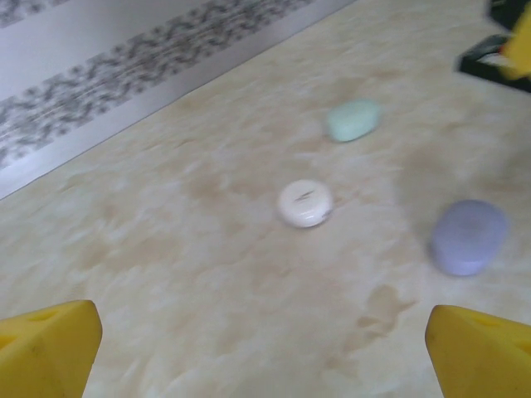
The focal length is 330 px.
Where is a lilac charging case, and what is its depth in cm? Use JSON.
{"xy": [470, 231], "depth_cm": 22.5}
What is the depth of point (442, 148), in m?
0.318
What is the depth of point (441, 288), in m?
0.231
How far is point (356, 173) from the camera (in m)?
0.323
